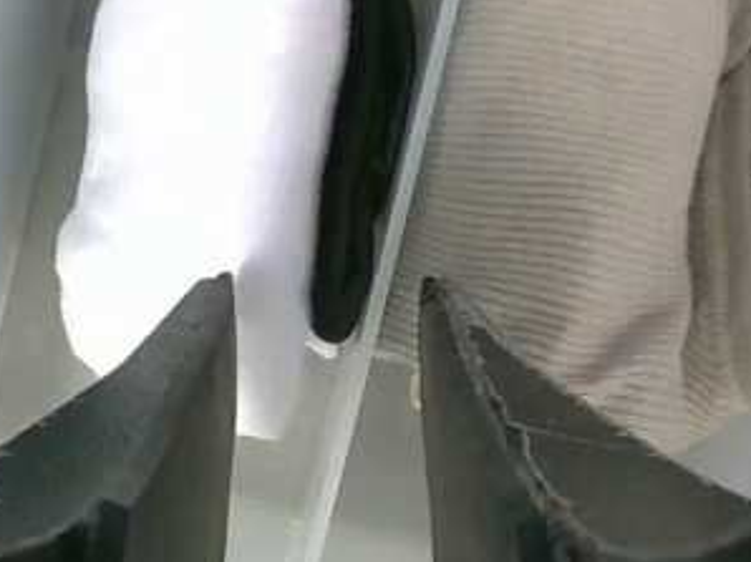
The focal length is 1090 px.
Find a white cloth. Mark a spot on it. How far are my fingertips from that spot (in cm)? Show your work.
Where the fingertips would meet: pixel (328, 300), depth ~ 15.0 cm
White cloth: pixel (215, 61), depth ~ 17.4 cm
Forward = object depth - fingertip depth = 17.4 - 15.0 = 2.4 cm
Right of the fingertips ~ -1.8 cm
Down from the fingertips ~ -3.5 cm
Straight-line distance = sqrt(forward**2 + right**2 + down**2) = sqrt(2.4**2 + (-1.8)**2 + (-3.5)**2) = 4.6 cm
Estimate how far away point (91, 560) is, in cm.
6.2
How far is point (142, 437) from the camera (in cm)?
9.0
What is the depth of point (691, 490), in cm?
7.7
